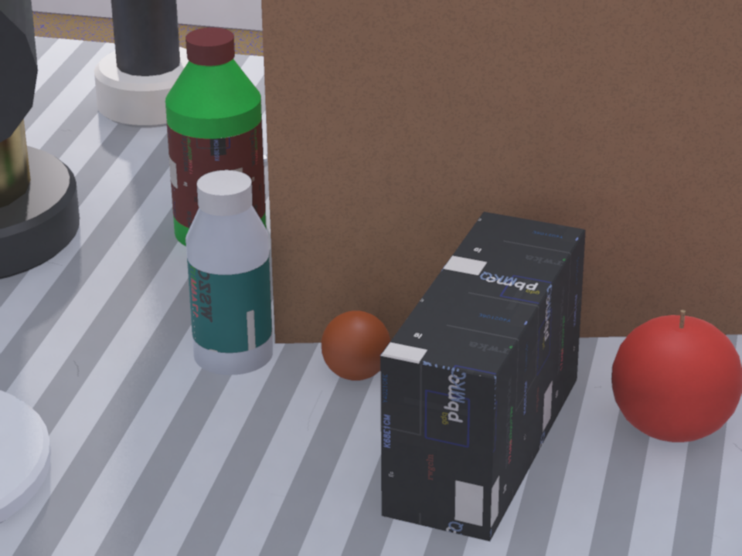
Please estimate the real-world length of the bottle at pixel (x=229, y=278), taking its longest visible dimension.
Answer: 11.9 cm
narrower than 6 cm, the bottle at pixel (x=229, y=278)?
Answer: yes
From the camera, how far is the box at pixel (x=480, y=374)?
Answer: 88.4 cm
